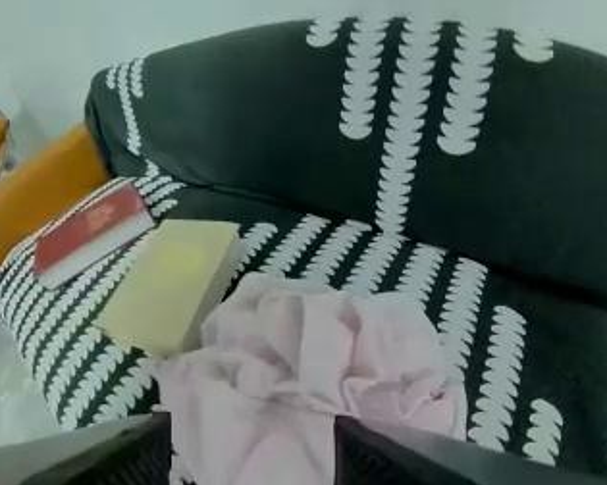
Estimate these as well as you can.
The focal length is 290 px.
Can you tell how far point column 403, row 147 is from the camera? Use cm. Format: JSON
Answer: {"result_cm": 40.0}
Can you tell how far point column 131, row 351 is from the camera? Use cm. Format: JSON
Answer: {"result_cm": 35.7}
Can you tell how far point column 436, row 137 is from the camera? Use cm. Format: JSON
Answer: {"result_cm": 37.2}
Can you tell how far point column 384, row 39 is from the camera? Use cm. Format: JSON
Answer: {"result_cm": 35.2}
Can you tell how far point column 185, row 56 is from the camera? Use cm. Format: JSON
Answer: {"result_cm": 51.4}
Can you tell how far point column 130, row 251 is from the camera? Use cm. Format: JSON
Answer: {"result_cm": 50.9}
